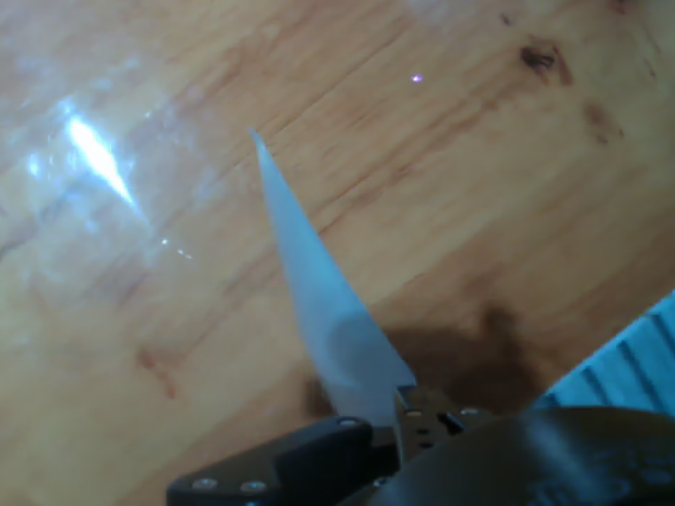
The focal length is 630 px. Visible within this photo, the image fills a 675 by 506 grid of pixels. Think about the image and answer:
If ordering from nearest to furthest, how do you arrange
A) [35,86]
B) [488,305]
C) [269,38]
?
[35,86], [269,38], [488,305]

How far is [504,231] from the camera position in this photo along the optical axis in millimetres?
604

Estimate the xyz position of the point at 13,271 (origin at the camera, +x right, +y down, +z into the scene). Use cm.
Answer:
(-26.5, 1.6, 51.1)

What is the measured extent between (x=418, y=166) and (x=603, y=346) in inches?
9.94

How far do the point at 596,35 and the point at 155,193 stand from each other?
437mm

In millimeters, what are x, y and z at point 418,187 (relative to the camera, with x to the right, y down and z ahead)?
(74, -60, 584)

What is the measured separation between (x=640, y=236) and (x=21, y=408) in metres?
0.584

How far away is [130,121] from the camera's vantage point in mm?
528

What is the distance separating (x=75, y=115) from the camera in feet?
1.701

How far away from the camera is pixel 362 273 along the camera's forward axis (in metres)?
0.576

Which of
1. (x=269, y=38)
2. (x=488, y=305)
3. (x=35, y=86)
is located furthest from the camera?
(x=488, y=305)

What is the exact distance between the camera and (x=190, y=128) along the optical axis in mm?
539

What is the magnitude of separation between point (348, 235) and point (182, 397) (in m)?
0.203

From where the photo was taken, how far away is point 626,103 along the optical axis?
626 mm

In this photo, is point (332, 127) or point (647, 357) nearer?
point (332, 127)

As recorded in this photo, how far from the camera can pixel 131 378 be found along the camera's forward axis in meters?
0.535

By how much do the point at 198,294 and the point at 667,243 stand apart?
17.88 inches

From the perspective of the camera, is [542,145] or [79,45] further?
[542,145]

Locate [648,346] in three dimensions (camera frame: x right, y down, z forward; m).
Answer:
(0.297, 0.089, 0.623)

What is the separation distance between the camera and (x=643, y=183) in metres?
0.632

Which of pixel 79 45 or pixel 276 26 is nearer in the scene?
pixel 79 45

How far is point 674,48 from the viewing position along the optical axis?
2.086ft

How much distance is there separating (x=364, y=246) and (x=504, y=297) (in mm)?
143
